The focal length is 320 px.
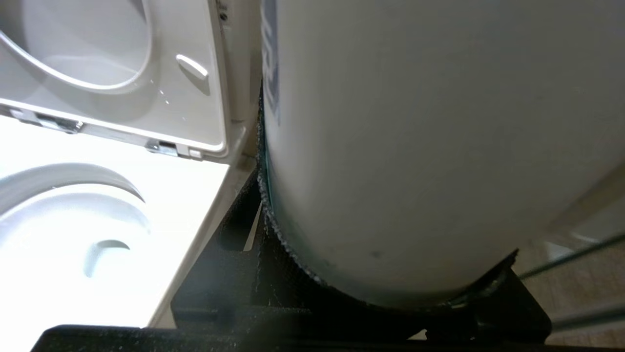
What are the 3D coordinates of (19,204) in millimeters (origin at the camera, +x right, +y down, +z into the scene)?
(-501, 50, 528)

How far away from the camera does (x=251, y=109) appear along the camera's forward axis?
0.580 meters

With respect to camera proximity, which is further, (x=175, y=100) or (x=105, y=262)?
(x=105, y=262)

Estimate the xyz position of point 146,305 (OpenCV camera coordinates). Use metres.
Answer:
(-0.228, 0.178, 0.425)

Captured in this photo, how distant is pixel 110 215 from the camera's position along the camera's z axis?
2.010 feet

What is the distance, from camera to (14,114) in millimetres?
531

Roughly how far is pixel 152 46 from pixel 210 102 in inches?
4.00

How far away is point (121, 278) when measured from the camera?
23.30 inches

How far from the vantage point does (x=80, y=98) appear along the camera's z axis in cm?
48.7

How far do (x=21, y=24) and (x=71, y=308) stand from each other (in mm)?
461

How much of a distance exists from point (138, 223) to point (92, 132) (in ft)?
0.596

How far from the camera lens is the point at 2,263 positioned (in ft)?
1.700

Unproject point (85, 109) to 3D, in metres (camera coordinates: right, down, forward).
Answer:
(-0.370, -0.106, 0.503)

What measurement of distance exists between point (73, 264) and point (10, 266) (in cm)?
8.8

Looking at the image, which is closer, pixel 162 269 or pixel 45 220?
pixel 162 269

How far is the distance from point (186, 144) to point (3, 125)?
315mm

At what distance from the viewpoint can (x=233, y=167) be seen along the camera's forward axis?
1.908 ft

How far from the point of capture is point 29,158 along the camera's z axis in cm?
50.7

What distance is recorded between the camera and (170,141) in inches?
20.73

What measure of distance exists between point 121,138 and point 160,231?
190 mm

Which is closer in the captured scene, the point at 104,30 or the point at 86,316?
the point at 104,30
